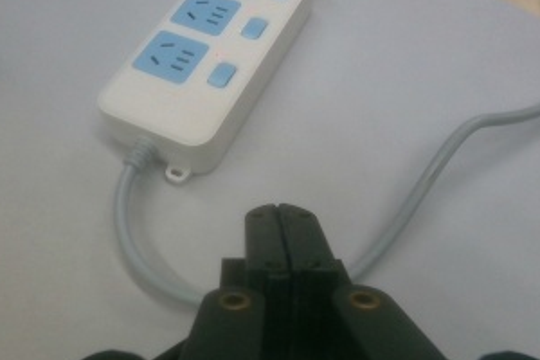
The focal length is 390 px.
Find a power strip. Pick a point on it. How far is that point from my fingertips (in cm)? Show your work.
Where the fingertips would meet: at (273, 240), depth ≈ 11.2 cm
Power strip: at (180, 94), depth ≈ 21.0 cm
Forward = object depth − fingertip depth = 21.0 − 11.2 = 9.8 cm
Right of the fingertips ≈ -4.2 cm
Down from the fingertips ≈ -7.1 cm
Total distance = √(forward² + right² + down²) = √(9.8² + (-4.2)² + (-7.1)²) = 12.8 cm
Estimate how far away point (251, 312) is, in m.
0.070
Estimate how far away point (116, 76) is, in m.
0.215
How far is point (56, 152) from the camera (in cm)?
22.8
